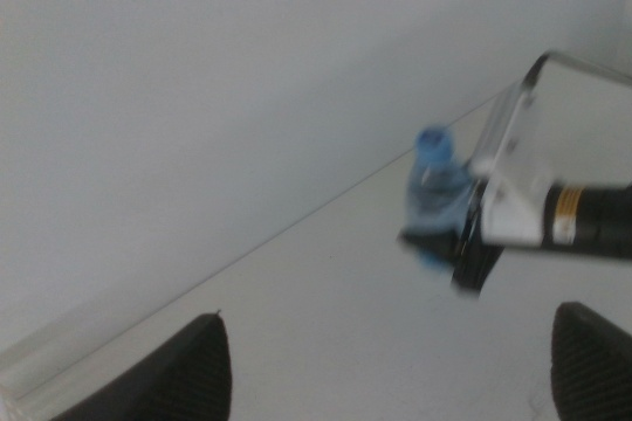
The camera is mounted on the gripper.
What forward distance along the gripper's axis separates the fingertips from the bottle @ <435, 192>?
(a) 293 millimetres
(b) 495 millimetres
a

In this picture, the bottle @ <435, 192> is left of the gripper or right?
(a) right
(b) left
a

